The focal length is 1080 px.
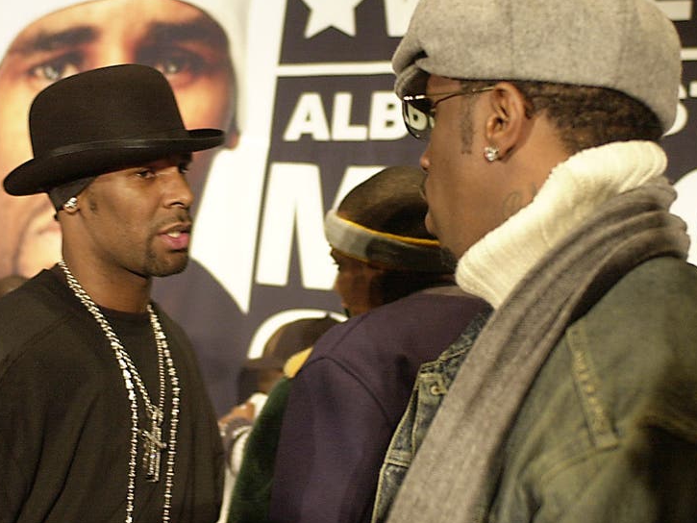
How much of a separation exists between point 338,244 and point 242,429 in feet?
6.65

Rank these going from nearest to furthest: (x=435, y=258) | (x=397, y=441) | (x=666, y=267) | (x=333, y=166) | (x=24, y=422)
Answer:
(x=666, y=267) → (x=397, y=441) → (x=24, y=422) → (x=435, y=258) → (x=333, y=166)

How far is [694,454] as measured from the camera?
3.33 ft

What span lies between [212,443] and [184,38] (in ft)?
11.0

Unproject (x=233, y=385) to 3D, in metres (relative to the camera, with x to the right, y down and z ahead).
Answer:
(-0.54, 0.58, 5.06)

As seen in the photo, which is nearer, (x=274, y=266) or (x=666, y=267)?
(x=666, y=267)

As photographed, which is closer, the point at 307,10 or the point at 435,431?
the point at 435,431

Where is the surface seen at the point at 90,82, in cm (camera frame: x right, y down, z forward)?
(-53, -37, 221)

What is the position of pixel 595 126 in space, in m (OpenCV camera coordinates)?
(0.30, -0.16, 1.30)

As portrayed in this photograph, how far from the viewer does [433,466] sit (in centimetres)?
125

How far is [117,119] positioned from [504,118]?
1.09 m

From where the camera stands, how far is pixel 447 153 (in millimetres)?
1416

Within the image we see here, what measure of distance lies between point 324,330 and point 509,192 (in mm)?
3374

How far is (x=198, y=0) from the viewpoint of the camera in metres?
5.32

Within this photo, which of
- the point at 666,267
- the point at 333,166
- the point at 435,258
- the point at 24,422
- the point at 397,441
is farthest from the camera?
the point at 333,166

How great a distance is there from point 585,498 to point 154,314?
149 cm

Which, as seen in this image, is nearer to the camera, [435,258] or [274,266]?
[435,258]

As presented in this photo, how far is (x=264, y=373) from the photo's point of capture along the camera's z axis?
4.84 metres

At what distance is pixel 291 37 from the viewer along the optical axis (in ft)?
17.1

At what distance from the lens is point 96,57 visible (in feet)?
17.8

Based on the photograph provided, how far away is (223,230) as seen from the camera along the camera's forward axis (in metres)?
5.12

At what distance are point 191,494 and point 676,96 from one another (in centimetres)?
129

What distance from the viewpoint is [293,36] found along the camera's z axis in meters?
5.21
